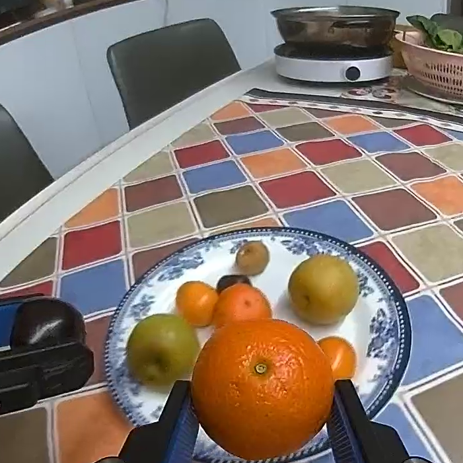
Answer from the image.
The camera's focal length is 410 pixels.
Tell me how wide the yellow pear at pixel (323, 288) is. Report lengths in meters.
About 0.051 meters, judging by the image.
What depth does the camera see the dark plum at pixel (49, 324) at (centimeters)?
Its depth is about 12.4 centimeters.
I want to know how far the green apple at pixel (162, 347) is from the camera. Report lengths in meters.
The depth is 0.237 meters.
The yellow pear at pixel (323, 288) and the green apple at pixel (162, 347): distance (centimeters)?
Around 11.0 centimeters, point to point.
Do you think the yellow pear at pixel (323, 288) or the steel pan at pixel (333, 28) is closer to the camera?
Going with the yellow pear.
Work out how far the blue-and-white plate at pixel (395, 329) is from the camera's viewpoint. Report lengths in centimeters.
Depth: 26.7 centimeters.
